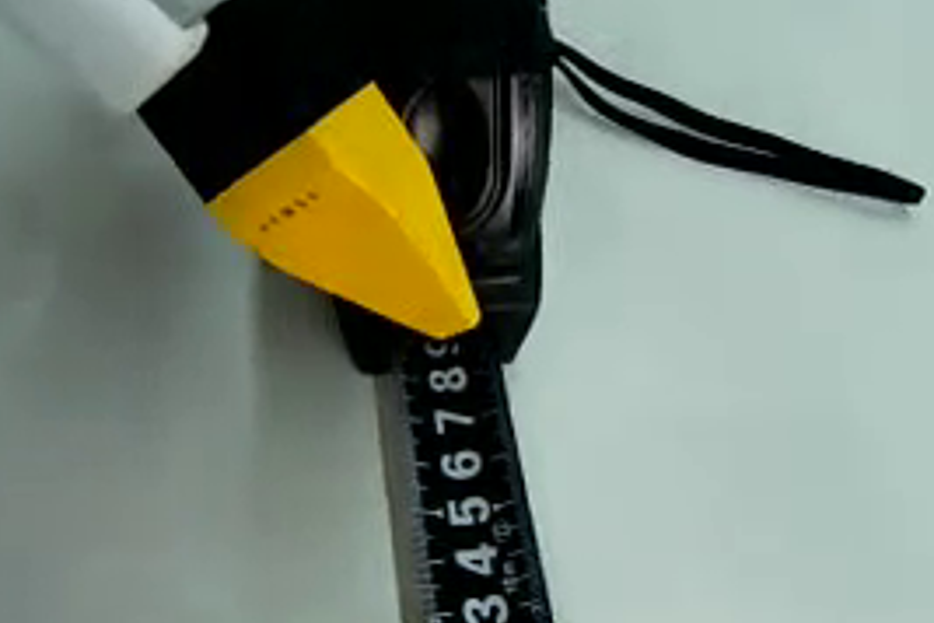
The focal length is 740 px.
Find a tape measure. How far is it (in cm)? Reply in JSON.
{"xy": [467, 519], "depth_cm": 13.7}
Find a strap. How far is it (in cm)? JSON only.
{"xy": [694, 134], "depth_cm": 21.9}
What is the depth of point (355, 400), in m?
0.159
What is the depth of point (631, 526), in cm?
14.9
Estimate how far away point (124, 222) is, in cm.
18.1
